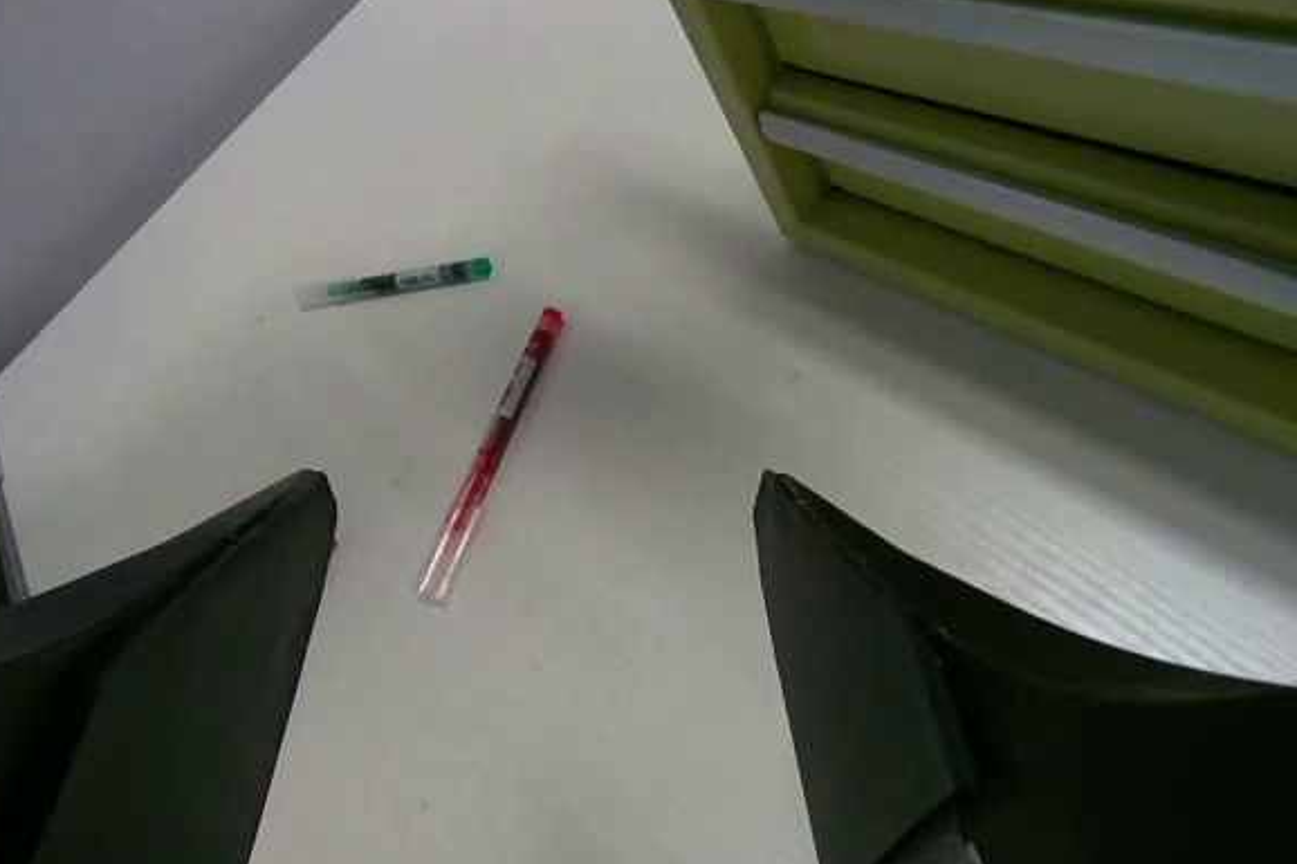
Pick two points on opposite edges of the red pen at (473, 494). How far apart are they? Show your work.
Actual size ≈ 14.1 cm
Edge pixels: (429, 599), (553, 308)
Size in pixels = √((553 − 429)² + (599 − 308)²) = 316 px
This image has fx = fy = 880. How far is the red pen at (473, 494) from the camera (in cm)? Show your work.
Depth = focal length × actual size / size in pixels = 880 × 14.1 / 316 = 39.3 cm
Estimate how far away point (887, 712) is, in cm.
9.1
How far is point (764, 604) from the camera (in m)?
0.292
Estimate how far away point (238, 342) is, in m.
0.548
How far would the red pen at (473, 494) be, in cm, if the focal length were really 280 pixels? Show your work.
Depth = focal length × actual size / size in pixels = 280 × 14.1 / 316 = 12.5 cm
